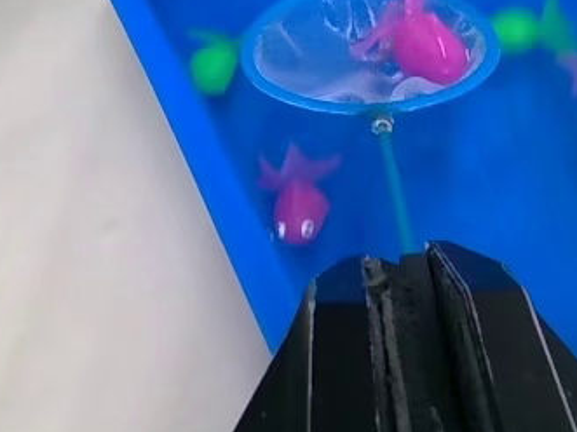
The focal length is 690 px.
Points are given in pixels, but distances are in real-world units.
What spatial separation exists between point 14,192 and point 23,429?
104 millimetres

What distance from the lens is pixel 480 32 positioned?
20.5 cm

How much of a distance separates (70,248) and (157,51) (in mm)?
103

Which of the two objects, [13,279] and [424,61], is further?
[13,279]

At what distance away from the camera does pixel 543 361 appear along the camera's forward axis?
63 mm

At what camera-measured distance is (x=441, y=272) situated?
0.08 metres

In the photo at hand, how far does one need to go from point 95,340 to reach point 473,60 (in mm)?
158

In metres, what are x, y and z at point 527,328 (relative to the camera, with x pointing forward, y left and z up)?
(0.067, -0.024, -0.011)

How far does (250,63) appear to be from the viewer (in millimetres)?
219

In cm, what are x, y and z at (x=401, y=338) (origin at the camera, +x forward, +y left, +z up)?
(7.0, -1.2, -1.3)

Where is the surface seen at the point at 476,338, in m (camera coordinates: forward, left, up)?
(0.065, -0.018, -0.012)

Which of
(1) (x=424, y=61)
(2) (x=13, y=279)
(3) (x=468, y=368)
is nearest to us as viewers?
(3) (x=468, y=368)

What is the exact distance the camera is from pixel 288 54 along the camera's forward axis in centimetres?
21.7

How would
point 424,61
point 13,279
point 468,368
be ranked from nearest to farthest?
1. point 468,368
2. point 424,61
3. point 13,279

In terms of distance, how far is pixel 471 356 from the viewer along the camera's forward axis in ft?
0.21

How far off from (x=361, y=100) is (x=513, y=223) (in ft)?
0.20

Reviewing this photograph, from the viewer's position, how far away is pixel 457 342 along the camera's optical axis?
0.224 ft

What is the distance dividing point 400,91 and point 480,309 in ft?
0.46

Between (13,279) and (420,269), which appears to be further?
(13,279)

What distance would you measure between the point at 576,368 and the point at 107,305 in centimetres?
21.2

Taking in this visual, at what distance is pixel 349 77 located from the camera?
210mm

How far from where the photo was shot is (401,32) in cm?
20.6
